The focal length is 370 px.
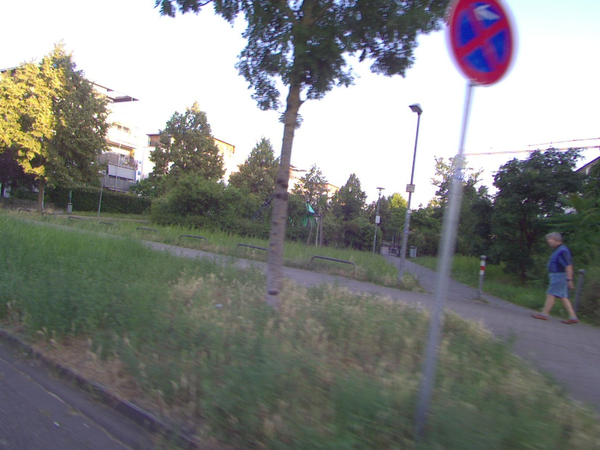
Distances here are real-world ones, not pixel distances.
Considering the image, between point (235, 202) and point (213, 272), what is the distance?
679 inches

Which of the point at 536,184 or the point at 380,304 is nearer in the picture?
the point at 380,304

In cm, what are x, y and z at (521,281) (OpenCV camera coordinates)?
(831, 204, 1360)

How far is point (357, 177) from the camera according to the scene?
66.9 m

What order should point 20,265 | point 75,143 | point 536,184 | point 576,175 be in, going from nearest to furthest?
point 20,265 < point 536,184 < point 576,175 < point 75,143

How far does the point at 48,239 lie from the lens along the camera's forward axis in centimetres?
849

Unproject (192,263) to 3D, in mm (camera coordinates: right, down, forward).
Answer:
(-2415, 845, 8383)

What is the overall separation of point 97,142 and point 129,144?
85.1 feet

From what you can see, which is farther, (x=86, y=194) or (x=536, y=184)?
(x=86, y=194)

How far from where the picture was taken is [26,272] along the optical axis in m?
5.18

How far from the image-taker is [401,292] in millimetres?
8891

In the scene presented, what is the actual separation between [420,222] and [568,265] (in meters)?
26.8

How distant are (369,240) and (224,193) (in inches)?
406

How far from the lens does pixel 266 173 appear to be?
43.7 meters

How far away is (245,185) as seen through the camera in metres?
43.1

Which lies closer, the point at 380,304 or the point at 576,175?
the point at 380,304

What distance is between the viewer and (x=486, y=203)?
44.7ft

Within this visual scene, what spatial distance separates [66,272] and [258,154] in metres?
41.7

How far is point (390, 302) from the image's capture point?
6.58m

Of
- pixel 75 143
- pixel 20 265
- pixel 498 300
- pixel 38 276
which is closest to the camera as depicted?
pixel 20 265

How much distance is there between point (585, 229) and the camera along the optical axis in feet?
35.4

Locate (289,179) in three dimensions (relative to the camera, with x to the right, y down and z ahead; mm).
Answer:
(-138, -572, 4929)

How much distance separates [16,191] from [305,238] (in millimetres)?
28448
